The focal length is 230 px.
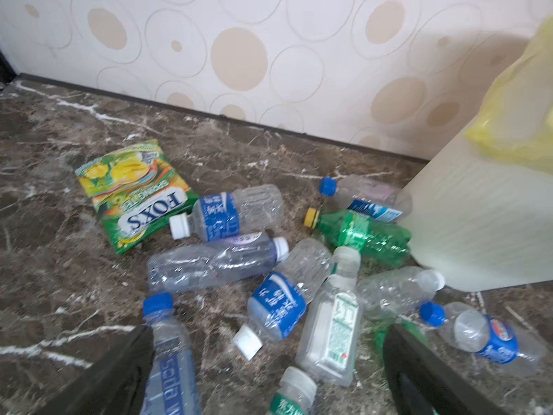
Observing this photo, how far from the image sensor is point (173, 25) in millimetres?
381

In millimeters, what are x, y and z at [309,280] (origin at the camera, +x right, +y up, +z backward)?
(42, -88, -302)

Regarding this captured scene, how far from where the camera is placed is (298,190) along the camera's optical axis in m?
0.442

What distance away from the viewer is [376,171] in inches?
20.64

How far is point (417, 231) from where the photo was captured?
414 mm

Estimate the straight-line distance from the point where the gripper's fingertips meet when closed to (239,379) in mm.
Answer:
240

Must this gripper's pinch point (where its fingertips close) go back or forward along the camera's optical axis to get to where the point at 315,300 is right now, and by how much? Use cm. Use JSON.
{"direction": "forward", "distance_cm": 21.4}

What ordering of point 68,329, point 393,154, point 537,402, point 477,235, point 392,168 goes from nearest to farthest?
point 68,329 → point 477,235 → point 537,402 → point 392,168 → point 393,154

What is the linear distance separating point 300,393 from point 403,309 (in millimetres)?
187

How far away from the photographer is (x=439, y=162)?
0.387m

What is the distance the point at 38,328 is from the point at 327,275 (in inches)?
13.81

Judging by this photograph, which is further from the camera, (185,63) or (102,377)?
(185,63)

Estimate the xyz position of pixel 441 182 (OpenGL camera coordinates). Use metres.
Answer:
(0.253, 0.037, -0.368)

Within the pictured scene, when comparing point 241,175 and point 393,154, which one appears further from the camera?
point 393,154

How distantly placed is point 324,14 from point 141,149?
35.5 cm

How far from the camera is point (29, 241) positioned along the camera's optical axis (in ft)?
0.947

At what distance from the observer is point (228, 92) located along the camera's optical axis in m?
0.477

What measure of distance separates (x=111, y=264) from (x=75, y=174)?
0.512ft

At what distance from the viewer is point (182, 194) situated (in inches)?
13.83

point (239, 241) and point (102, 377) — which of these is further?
point (239, 241)

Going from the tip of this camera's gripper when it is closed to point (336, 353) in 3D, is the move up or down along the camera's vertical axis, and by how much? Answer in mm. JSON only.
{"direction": "down", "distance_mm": 105}

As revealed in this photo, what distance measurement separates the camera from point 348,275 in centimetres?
33.6

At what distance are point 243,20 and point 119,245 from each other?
37.6 cm

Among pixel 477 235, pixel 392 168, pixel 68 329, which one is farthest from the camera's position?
pixel 392 168

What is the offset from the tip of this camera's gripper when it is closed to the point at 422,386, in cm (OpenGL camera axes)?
(5.0, -0.1, 2.0)

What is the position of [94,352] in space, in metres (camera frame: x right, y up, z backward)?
(-0.208, -0.155, -0.256)

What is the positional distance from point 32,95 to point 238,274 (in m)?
0.476
